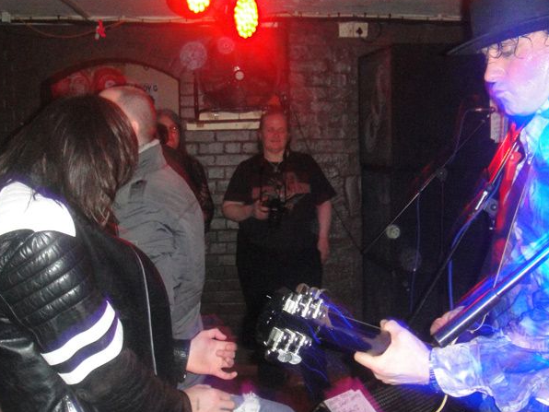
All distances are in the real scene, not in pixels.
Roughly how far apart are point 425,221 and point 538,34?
9.13ft

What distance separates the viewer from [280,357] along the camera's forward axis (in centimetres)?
143

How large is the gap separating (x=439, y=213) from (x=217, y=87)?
227 centimetres

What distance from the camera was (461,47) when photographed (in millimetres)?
1637

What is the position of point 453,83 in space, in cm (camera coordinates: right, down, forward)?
(147, -100, 412)

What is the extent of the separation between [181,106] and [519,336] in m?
4.00

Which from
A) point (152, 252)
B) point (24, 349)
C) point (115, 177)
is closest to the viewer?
point (24, 349)

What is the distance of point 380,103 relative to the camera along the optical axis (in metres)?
4.31

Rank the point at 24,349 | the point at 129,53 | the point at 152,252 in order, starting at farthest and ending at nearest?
the point at 129,53
the point at 152,252
the point at 24,349

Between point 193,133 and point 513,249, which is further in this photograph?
point 193,133

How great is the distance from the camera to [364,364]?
1305 millimetres

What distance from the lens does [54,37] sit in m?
4.60

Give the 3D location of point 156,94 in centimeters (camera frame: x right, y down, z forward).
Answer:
(-111, -104, 467)

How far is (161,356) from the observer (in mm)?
1524

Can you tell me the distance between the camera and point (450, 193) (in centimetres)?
406

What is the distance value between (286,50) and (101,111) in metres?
3.48

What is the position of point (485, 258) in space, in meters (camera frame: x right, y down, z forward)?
(0.77, 0.19, 1.84)

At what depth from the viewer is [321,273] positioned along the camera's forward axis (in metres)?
4.14

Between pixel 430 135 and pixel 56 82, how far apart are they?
3407mm

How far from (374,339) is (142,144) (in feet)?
5.09

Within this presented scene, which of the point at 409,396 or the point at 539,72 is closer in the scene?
the point at 539,72

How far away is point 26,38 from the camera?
180 inches

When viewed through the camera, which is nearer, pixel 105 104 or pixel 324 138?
pixel 105 104
